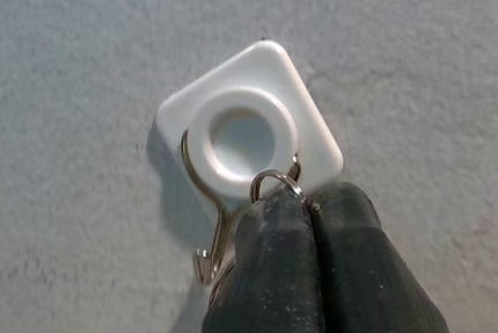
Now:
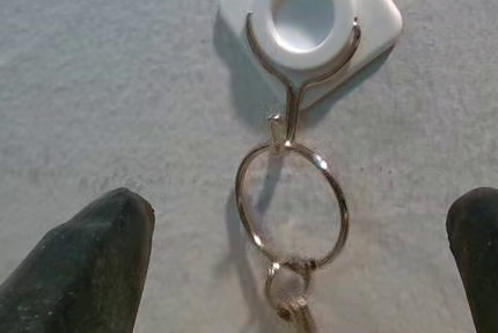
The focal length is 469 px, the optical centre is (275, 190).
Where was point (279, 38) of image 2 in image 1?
[215, 162]
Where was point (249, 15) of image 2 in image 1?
[186, 133]
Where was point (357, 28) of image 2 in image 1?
[297, 164]
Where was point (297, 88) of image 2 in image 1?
[229, 212]
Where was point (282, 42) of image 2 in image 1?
[217, 166]
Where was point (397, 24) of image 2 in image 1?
[338, 165]
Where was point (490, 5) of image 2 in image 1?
[431, 161]
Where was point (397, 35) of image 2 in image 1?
[337, 175]
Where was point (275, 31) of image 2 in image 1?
[211, 154]
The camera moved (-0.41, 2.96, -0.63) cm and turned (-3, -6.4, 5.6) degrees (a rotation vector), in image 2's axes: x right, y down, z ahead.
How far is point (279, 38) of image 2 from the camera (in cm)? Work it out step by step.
In image 1: (215, 162)
Lens distortion: small
Without the rotation = (215, 162) rotated by (3, 6.4, -5.6) degrees = (264, 141)
Parallax in y = 141 - 38 = 103 px
Pixels from centre = 141 - 190 = -49 px
Depth = (focal length · move down - pixels from centre · move ahead) / parallax = (469 · 2.96 - (-49) · (-0.63)) / 103 = (1388.24 - 30.87) / 103 = 1357.37 / 103 = 13.2 cm
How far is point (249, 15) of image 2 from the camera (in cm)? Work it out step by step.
In image 1: (186, 133)
Lens distortion: small
Without the rotation = (186, 133) rotated by (3, 6.4, -5.6) degrees = (233, 115)
Parallax in y = 115 - 15 = 100 px
Pixels from centre = 115 - 190 = -75 px
Depth = (focal length · move down - pixels from centre · move ahead) / parallax = (469 · 2.96 - (-75) · (-0.63)) / 100 = (1388.24 - 47.25) / 100 = 1340.99 / 100 = 13.4 cm
